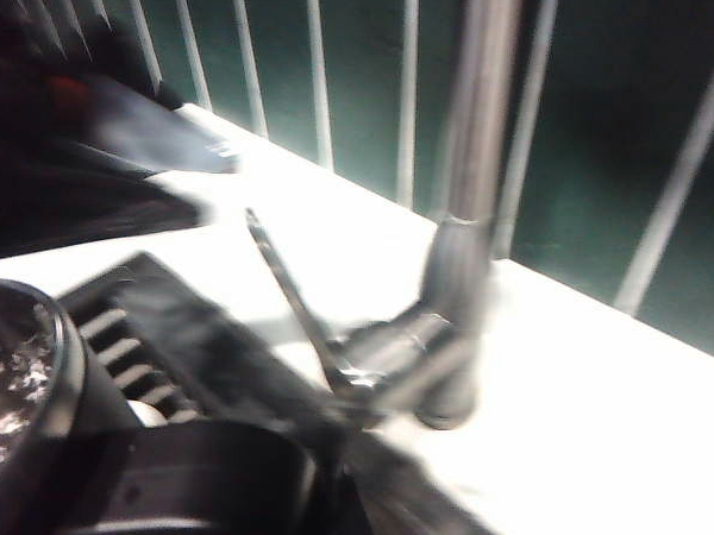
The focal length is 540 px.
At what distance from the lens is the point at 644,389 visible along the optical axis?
300mm

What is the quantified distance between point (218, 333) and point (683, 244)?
27.7cm

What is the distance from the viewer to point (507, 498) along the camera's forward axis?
0.282 meters

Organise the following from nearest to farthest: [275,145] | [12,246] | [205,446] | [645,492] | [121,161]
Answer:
[205,446], [12,246], [121,161], [645,492], [275,145]

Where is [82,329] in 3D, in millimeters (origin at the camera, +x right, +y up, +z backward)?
(-194, -44, -390)

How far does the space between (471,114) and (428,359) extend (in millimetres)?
114

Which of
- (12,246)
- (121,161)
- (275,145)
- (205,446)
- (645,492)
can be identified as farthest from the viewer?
(275,145)

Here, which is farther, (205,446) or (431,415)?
(431,415)

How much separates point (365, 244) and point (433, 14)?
16.6 centimetres

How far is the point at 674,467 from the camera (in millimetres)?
289

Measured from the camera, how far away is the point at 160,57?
0.504 meters

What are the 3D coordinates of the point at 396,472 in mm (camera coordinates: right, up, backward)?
(21, -110, -288)

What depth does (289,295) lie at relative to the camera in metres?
0.237

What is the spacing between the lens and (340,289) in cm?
40.6

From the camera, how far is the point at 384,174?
1.219 feet

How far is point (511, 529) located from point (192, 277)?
0.283 meters

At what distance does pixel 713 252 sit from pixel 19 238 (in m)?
0.293

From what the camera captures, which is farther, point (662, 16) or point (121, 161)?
point (121, 161)

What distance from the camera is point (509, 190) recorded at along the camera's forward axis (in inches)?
12.14

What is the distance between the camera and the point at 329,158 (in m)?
0.408

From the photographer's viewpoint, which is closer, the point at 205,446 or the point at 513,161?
the point at 205,446

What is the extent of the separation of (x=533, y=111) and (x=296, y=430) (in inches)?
8.43

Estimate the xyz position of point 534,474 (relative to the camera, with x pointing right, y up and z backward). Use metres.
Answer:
(0.096, -0.113, -0.291)
